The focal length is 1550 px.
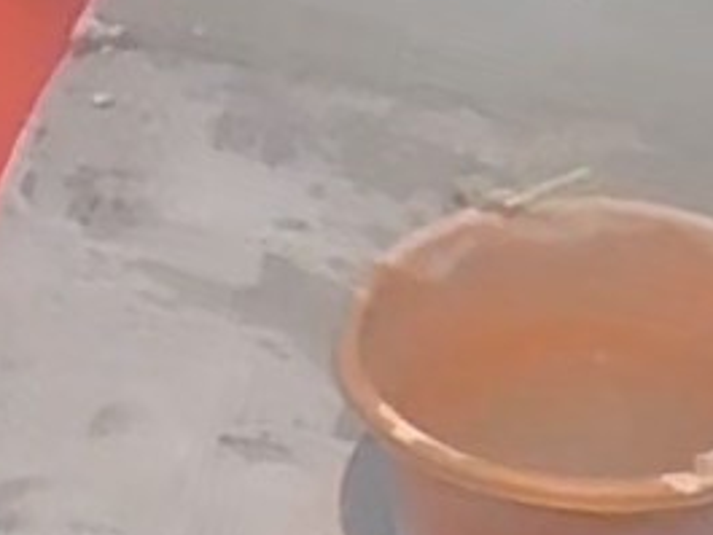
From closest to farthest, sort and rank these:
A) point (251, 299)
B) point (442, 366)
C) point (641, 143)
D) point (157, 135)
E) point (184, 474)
point (442, 366) < point (184, 474) < point (251, 299) < point (157, 135) < point (641, 143)

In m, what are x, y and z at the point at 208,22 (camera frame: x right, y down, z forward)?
(-0.168, -0.277, 1.761)

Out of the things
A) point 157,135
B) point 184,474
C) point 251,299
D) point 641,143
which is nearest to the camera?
point 184,474

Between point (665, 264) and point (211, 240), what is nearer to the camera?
point (665, 264)

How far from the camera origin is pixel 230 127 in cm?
146.6

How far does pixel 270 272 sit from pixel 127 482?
27.7 centimetres

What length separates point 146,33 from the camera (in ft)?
5.940

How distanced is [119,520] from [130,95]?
64.8cm

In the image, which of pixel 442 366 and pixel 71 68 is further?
pixel 71 68

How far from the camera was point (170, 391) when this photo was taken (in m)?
1.156

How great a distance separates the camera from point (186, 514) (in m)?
1.044

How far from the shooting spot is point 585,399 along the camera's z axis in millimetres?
963

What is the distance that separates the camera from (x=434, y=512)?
2.753 ft

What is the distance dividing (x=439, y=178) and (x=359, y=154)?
3.21 inches

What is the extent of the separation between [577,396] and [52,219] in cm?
59.9

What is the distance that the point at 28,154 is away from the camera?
57.50 inches

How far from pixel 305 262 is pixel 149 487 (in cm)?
30.2

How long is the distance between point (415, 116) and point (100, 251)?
1.174 feet

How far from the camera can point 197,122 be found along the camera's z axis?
147.7 centimetres

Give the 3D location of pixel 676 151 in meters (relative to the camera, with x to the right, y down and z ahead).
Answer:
(0.337, -0.122, 1.669)

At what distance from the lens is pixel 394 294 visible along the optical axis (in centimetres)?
93.7

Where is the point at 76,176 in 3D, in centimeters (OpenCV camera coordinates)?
(-26.0, -8.5, 143.4)

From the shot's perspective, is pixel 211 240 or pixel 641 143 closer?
pixel 211 240
